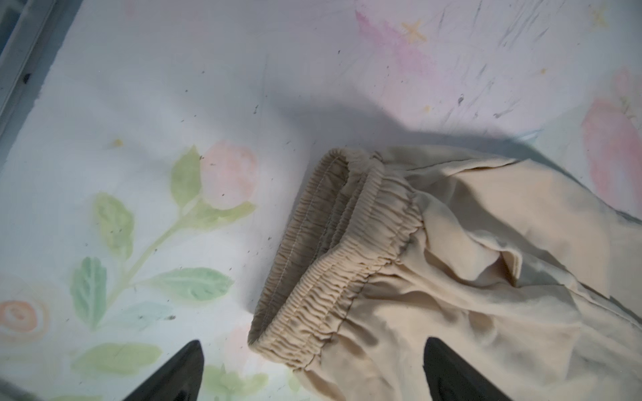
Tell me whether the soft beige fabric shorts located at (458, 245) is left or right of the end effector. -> Compared with the jaws, the soft beige fabric shorts located at (458, 245) are off to the right.
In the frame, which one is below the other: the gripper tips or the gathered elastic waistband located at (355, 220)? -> In the frame, the gripper tips are below the gathered elastic waistband located at (355, 220).
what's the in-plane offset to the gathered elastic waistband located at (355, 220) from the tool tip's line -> The sideways and vertical offset from the gripper's axis to the gathered elastic waistband located at (355, 220) is 1 inch to the right and 1 inch up.
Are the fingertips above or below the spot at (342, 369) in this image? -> In the image, the fingertips are above the spot at (342, 369).
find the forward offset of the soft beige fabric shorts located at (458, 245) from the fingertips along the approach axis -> The remaining forward travel before the fingers are even with the soft beige fabric shorts located at (458, 245) is 2 inches.
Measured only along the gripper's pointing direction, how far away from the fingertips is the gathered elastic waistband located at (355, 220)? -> The gripper's remaining advance to be level with the gathered elastic waistband located at (355, 220) is 2 inches.
